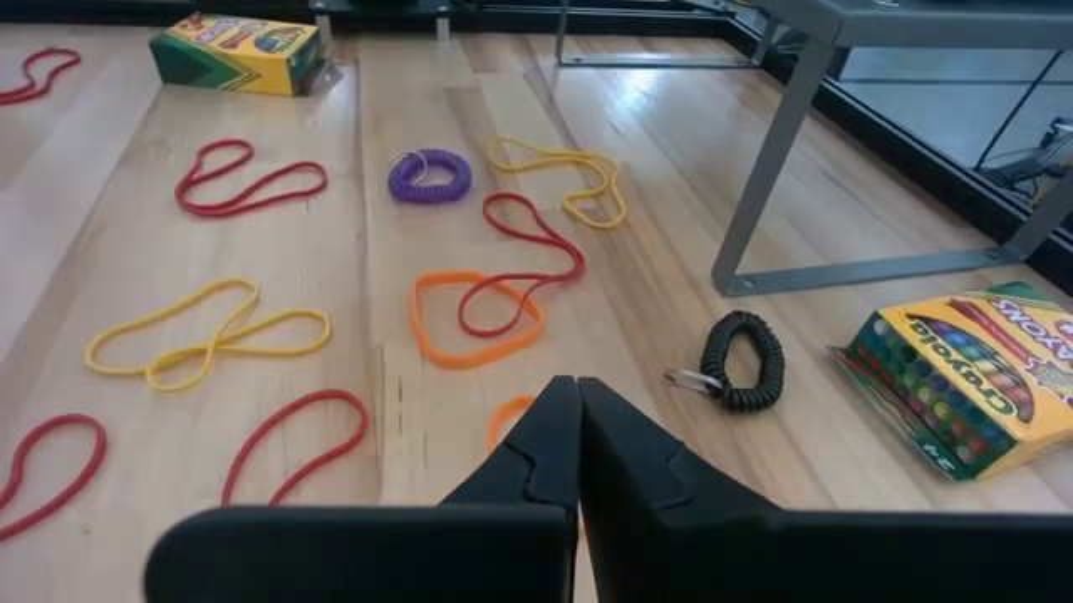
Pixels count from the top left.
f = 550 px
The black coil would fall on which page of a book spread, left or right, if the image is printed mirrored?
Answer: Left
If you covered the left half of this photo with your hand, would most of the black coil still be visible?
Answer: Yes
